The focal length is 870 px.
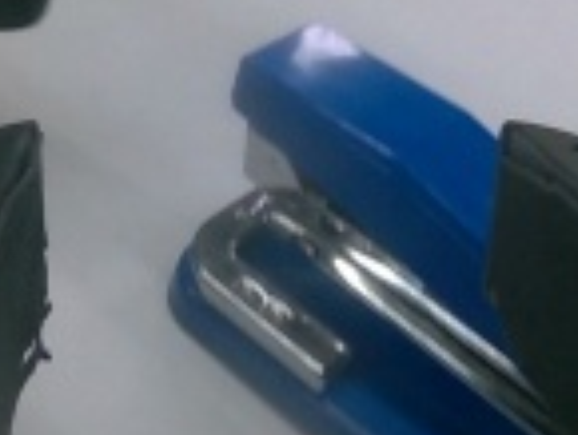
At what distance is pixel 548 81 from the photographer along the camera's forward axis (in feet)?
0.897

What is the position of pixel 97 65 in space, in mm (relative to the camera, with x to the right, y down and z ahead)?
(-61, -48, 269)

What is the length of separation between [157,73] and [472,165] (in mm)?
137

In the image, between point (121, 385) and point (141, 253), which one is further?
point (141, 253)

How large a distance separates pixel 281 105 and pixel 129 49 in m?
0.127

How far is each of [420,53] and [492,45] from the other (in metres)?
0.024

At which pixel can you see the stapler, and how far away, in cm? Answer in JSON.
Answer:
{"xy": [344, 133], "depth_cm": 15.9}

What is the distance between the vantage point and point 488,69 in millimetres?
277

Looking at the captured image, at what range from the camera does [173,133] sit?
0.244 meters

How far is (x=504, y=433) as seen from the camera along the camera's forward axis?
16.0cm

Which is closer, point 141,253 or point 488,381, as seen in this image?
point 488,381

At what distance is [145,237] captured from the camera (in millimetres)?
214

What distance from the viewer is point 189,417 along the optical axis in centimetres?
17.8

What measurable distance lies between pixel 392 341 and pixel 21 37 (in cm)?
17.4

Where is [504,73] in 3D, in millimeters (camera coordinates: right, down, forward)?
(66, -45, 276)

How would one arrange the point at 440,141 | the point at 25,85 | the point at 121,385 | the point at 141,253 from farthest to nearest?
1. the point at 25,85
2. the point at 141,253
3. the point at 121,385
4. the point at 440,141

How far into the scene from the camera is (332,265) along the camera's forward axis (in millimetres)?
177

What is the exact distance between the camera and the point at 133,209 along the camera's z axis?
22.0 cm
